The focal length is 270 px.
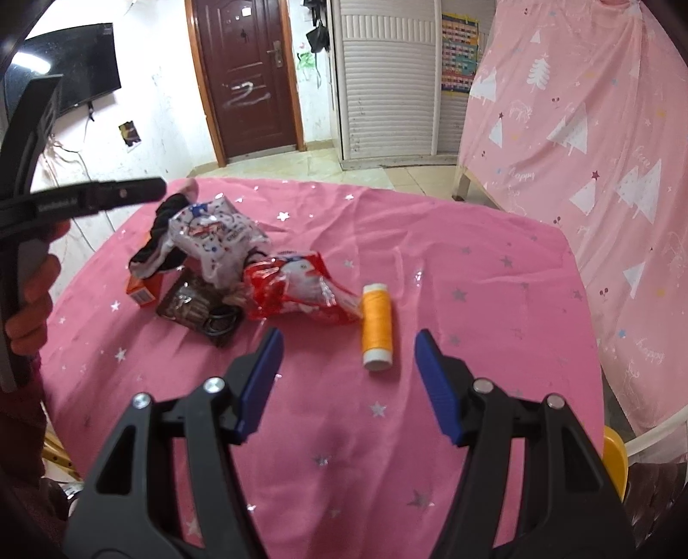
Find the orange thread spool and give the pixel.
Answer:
[376,327]

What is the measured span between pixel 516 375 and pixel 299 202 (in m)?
0.255

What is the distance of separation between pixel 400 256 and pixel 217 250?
0.457ft

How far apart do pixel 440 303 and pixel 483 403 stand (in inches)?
4.47

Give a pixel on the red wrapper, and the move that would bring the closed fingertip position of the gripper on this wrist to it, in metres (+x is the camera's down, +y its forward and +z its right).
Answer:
(296, 288), offset (-0.026, 0.026, -0.032)

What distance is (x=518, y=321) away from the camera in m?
0.160

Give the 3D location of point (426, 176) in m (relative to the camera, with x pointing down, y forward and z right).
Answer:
(-0.715, 1.862, 0.588)

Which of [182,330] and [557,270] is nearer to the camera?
[182,330]

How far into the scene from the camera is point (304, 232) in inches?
9.36

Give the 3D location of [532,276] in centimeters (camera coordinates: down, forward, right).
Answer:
(0.5, 18.6, 15.5)

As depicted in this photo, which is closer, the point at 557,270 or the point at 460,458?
the point at 460,458

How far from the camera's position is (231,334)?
0.161m

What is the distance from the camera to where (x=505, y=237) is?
22.0 centimetres

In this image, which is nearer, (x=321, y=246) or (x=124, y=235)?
(x=321, y=246)

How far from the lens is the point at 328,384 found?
14.1 cm

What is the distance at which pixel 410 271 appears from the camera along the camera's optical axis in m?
0.199

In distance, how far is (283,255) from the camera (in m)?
0.175

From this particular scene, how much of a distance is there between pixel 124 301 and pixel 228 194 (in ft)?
0.610

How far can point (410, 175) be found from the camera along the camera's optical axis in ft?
6.164
